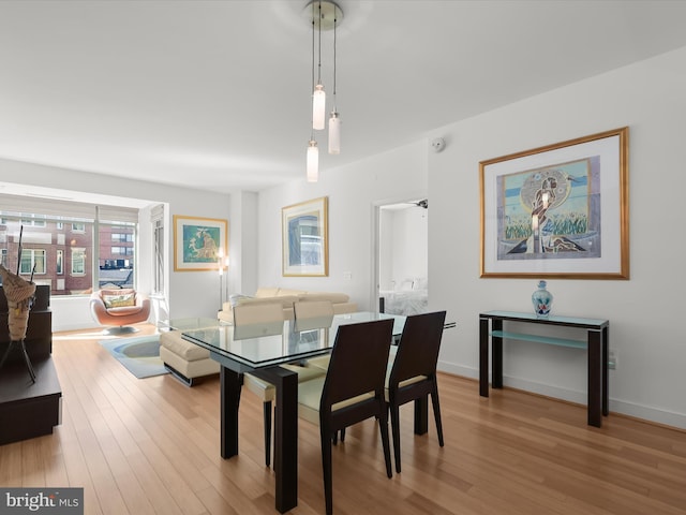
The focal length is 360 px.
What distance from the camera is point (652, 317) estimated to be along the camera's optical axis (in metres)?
2.65

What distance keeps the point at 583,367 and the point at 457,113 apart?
8.34ft

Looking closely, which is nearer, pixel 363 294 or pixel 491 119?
pixel 491 119

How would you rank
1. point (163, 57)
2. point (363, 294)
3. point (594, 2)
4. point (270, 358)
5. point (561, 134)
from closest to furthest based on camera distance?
point (270, 358) → point (594, 2) → point (163, 57) → point (561, 134) → point (363, 294)

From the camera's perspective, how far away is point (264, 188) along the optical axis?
6984 mm

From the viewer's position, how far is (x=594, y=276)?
2.89 metres

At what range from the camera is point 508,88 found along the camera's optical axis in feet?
10.1

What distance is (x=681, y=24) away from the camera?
2.26m

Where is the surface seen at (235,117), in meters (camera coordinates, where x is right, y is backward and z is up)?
(-1.09, -3.66, 1.41)

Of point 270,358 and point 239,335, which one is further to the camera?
point 239,335

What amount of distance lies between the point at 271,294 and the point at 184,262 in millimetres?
1938

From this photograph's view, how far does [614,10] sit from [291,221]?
16.4 feet

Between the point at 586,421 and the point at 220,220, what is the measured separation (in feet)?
21.7

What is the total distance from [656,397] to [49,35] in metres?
4.86

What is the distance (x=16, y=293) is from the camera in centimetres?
261

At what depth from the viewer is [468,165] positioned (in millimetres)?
3709

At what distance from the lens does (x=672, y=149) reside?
102 inches

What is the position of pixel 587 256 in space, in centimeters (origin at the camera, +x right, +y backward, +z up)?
(198, -293, 0)

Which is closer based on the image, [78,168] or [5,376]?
[5,376]

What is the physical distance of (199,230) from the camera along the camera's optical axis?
7016 mm

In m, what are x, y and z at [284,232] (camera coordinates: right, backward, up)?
(-1.05, -6.52, 0.45)

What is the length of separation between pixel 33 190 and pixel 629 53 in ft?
25.6

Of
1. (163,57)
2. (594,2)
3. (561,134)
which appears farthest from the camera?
(561,134)
